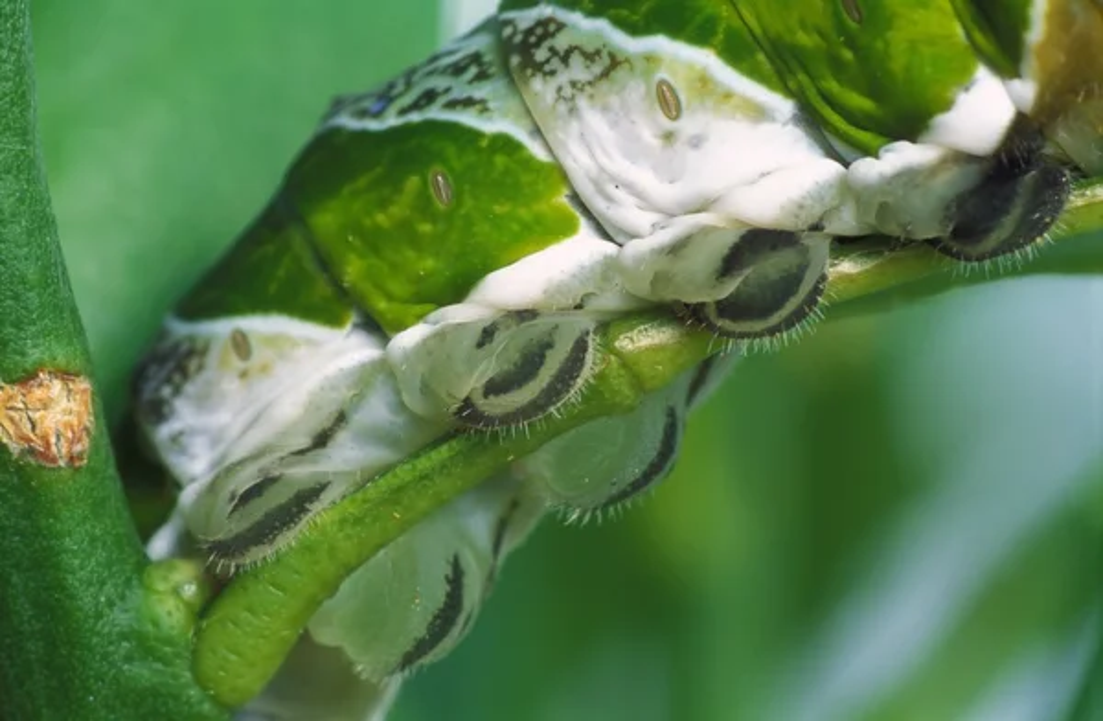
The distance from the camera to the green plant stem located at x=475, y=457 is 0.060 m.
